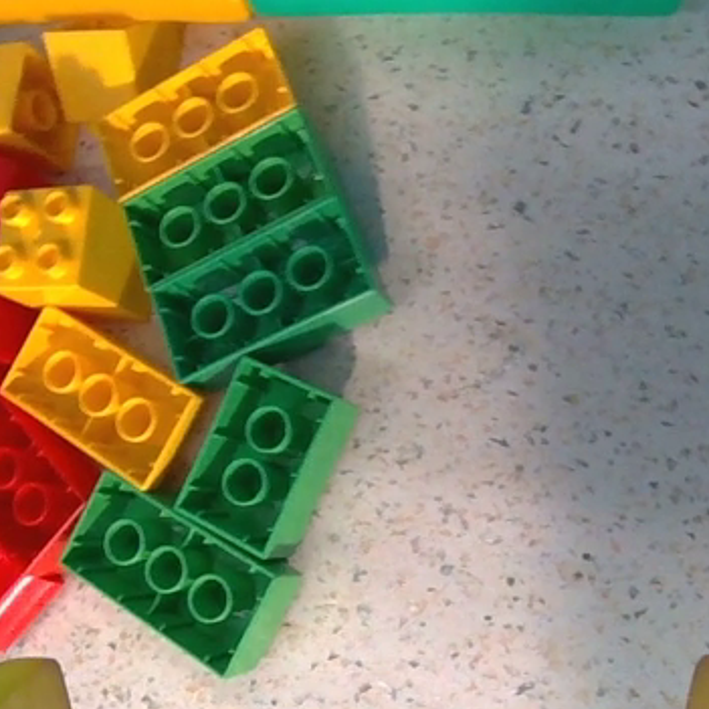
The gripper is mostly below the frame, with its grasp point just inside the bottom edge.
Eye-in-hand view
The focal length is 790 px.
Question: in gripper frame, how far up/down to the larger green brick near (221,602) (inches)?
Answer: down 3.0 in

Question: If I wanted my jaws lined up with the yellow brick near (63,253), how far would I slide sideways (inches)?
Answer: left 3.5 in

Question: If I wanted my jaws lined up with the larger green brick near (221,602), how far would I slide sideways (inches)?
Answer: left 1.7 in

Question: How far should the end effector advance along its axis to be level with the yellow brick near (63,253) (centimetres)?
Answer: ~15.4 cm

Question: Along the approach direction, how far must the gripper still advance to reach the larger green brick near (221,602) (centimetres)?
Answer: ~10.7 cm

